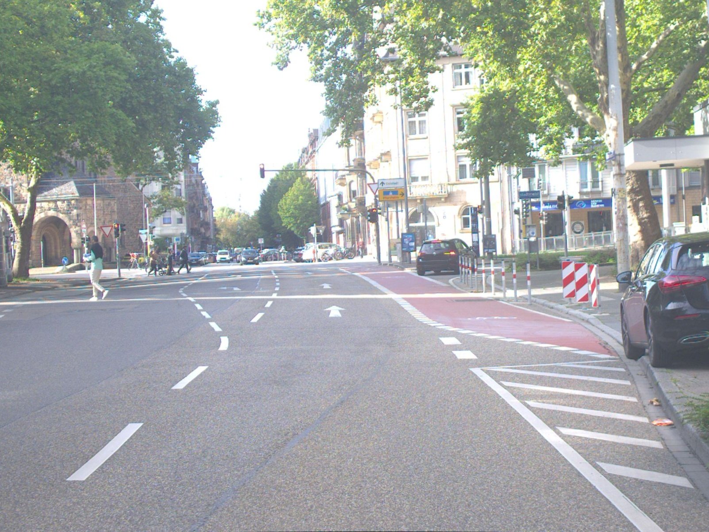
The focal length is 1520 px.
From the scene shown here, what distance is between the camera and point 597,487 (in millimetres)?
9233

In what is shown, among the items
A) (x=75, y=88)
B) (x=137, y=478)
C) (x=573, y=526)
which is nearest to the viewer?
(x=573, y=526)

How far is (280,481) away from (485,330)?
15283 mm

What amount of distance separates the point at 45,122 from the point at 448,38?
26.6 meters

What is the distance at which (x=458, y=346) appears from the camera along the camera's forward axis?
21.6 metres

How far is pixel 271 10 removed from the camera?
46155 mm

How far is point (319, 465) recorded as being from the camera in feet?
33.6

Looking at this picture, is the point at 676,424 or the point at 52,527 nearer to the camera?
the point at 52,527

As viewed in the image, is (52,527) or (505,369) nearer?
(52,527)

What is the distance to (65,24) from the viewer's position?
6101cm

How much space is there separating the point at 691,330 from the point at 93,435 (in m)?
6.38

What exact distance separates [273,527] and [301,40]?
39697 millimetres

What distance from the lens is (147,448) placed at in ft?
37.0

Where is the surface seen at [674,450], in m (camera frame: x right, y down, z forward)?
(2.27, 1.30, 10.76)

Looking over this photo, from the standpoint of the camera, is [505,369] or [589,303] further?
[589,303]

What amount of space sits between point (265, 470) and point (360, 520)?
1832 mm

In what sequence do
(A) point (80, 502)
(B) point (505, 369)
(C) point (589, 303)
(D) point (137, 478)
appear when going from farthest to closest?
1. (C) point (589, 303)
2. (B) point (505, 369)
3. (D) point (137, 478)
4. (A) point (80, 502)

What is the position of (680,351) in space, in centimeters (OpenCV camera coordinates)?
(336, 87, 1559)

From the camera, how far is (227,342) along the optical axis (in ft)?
76.0

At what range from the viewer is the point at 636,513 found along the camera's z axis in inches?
327

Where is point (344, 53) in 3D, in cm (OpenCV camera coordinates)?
(-32, -706, 5079)

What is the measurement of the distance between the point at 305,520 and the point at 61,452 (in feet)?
11.1

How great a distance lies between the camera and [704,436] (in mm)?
10789
